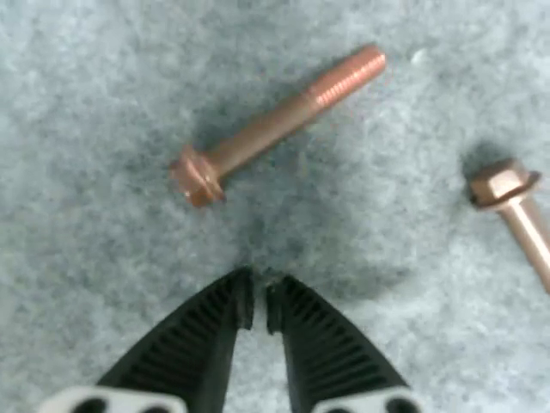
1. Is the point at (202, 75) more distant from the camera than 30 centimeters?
No.
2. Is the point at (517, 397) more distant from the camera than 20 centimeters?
No.
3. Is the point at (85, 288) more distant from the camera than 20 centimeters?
No.
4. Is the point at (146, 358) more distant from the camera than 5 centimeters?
Yes.
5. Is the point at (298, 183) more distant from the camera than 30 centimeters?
No.
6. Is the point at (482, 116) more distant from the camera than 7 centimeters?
Yes.
